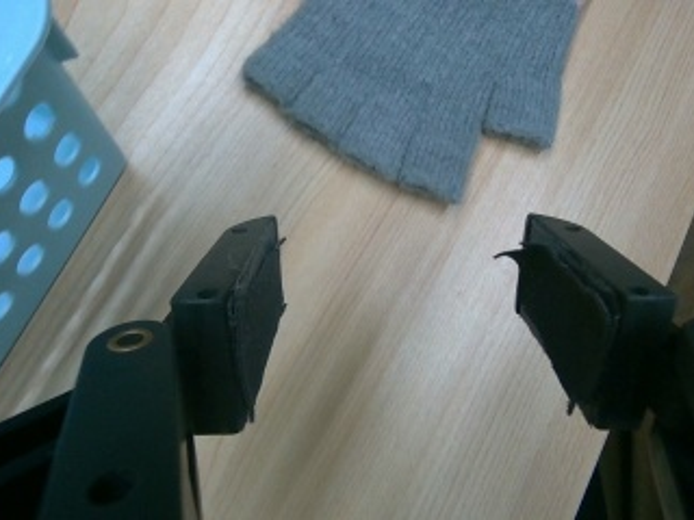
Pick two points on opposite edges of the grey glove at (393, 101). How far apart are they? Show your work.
Real size: about 11.6 cm
Opposite edges: (272, 101), (558, 101)
Size in pixels = 558 - 272 = 286 px
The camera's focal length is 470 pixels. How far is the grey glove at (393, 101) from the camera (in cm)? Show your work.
Distance = focal length * real size / size in pixels = 470 * 11.6 / 286 = 19.1 cm
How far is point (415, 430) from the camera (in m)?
0.162
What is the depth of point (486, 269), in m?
0.177
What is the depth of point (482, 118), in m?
0.188
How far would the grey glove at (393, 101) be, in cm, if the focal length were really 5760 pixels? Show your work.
Distance = focal length * real size / size in pixels = 5760 * 11.6 / 286 = 233.6 cm
